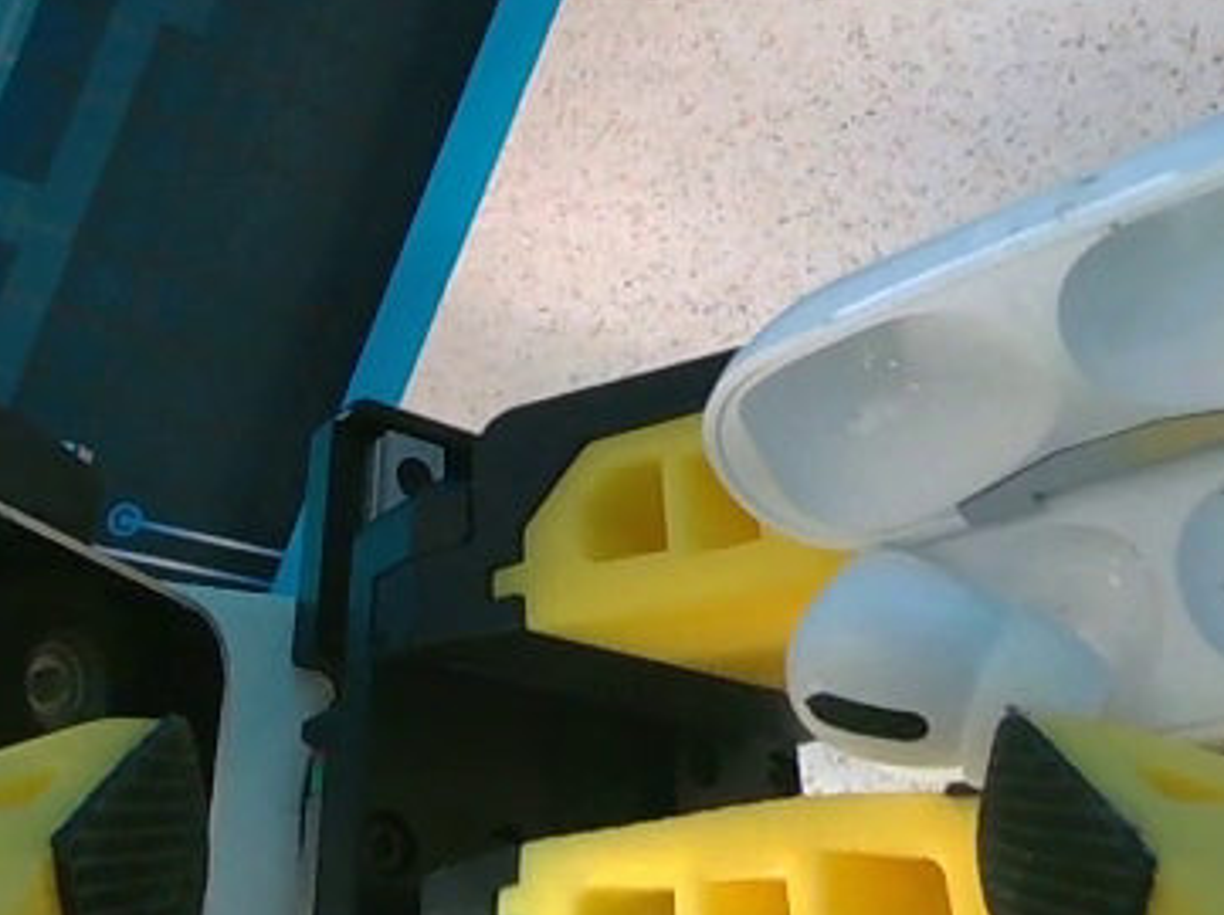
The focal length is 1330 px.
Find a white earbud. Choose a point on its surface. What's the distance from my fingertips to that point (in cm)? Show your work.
Where the fingertips would meet: pixel (590, 784), depth ~ 9.3 cm
White earbud: pixel (910, 659), depth ~ 10.6 cm
Forward = object depth - fingertip depth = 10.6 - 9.3 = 1.3 cm
Right of the fingertips ~ 2.6 cm
Down from the fingertips ~ -0.5 cm
Total distance = sqrt(forward**2 + right**2 + down**2) = sqrt(1.3**2 + 2.6**2 + (-0.5)**2) = 2.9 cm
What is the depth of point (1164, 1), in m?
0.43
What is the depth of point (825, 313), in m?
0.10
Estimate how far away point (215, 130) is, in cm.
69.5
